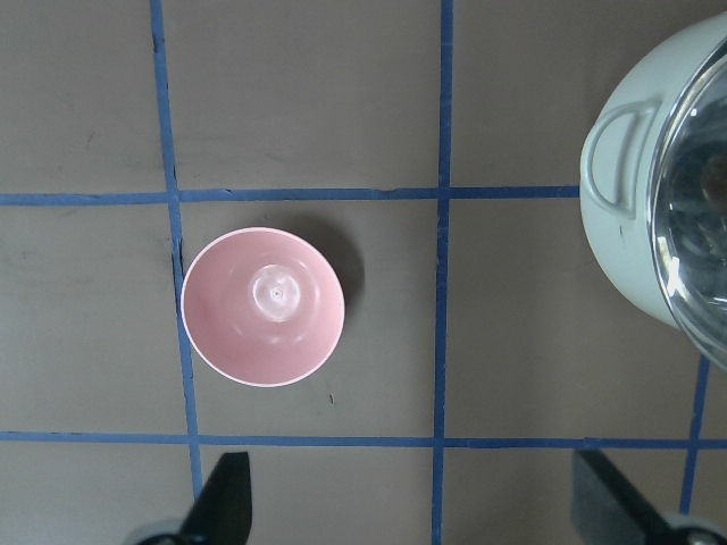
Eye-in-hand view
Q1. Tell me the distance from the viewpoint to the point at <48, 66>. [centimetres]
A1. 45.0

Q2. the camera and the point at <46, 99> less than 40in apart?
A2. yes

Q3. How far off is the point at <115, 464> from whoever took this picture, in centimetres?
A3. 52.9

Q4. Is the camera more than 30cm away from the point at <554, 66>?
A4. yes

